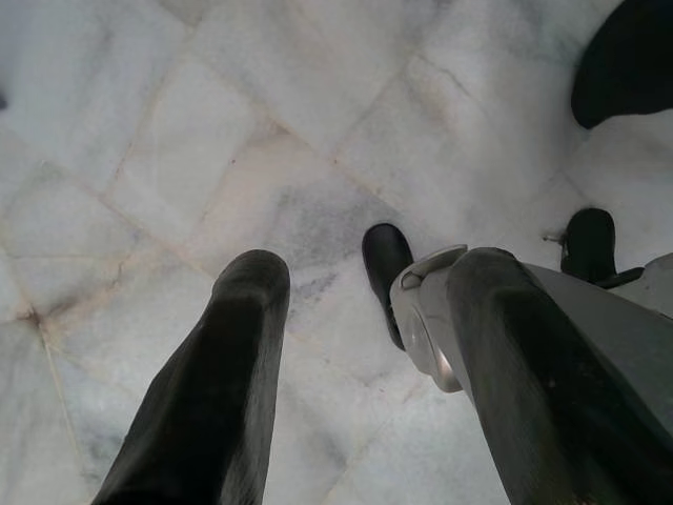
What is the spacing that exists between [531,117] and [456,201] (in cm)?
16.1

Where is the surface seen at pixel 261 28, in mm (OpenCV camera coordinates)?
(-112, -322, 603)

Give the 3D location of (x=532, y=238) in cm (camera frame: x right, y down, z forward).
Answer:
(28.7, -2.1, 62.2)

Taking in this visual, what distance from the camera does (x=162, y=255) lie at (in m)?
0.637

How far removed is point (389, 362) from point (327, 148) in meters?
0.332

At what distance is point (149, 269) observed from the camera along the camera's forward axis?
2.099 feet

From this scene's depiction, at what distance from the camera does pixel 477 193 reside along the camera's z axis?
618 millimetres

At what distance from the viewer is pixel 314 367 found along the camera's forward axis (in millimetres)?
642

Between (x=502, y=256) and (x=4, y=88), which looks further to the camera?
(x=4, y=88)

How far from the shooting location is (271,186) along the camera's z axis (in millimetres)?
623

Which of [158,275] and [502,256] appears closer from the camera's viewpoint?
[502,256]

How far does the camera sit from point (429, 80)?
0.605 metres

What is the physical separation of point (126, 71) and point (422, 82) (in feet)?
1.417

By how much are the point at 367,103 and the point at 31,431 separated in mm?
736

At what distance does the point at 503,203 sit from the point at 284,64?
37.7cm

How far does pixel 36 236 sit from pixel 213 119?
0.329m

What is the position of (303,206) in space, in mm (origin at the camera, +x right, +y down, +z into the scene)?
(-53, -68, 624)

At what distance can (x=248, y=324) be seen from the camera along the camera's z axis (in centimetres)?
6.9

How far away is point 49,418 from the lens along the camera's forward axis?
2.183 feet

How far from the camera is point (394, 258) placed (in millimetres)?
592

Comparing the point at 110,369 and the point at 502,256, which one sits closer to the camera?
the point at 502,256
